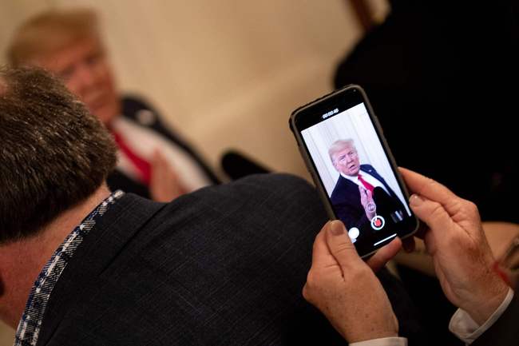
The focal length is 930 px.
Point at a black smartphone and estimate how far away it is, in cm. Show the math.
Location: (354, 168)
Edge pixels: (320, 97), (389, 241)
Size in the image = √((389 - 320)² + (241 - 97)²) = 160 px
True size ≈ 14.5 cm
Depth = focal length · true size / size in the image = 930 · 14.5 / 160 = 84.3 cm
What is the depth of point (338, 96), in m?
0.85
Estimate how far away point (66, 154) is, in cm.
84.8
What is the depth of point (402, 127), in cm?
115.2
